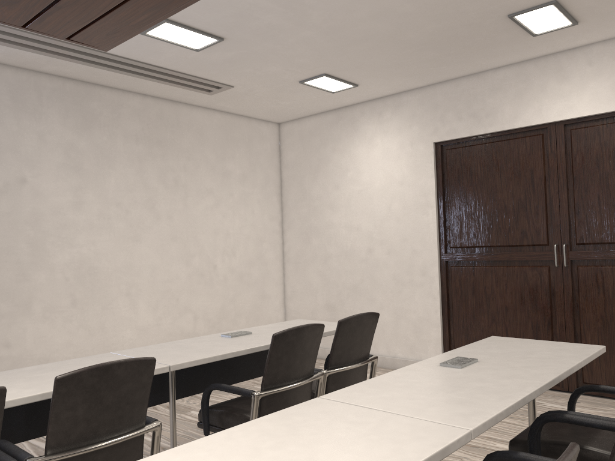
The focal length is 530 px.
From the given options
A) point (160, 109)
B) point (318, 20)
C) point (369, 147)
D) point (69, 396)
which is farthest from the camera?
point (369, 147)

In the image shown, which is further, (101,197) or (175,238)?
(175,238)

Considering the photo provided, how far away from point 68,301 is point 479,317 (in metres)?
3.80

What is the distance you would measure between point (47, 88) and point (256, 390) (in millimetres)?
3310

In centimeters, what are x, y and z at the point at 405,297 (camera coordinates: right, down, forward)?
(102, 70, 559)

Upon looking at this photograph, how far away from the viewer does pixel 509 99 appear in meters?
4.86

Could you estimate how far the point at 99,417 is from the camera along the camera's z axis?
1888mm

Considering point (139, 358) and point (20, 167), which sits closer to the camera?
point (139, 358)

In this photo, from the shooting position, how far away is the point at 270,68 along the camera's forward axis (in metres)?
4.76

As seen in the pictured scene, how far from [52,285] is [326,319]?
3016mm

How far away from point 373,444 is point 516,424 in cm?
287

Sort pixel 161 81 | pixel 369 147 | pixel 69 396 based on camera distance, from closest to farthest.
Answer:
pixel 69 396, pixel 161 81, pixel 369 147

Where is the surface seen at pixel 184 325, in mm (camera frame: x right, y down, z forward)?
(-1305, 998, 5632)

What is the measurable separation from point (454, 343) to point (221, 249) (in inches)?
107

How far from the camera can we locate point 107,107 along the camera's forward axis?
510cm

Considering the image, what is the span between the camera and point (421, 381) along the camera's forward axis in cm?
206

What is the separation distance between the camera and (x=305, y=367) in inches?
107

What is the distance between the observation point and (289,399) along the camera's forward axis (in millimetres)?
2653

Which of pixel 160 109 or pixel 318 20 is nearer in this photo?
pixel 318 20

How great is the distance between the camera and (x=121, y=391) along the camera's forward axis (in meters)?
1.93

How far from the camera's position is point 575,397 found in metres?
2.46

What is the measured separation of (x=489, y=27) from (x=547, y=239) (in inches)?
74.7

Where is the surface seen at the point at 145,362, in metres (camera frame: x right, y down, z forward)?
(-0.60, 0.49, 1.98)
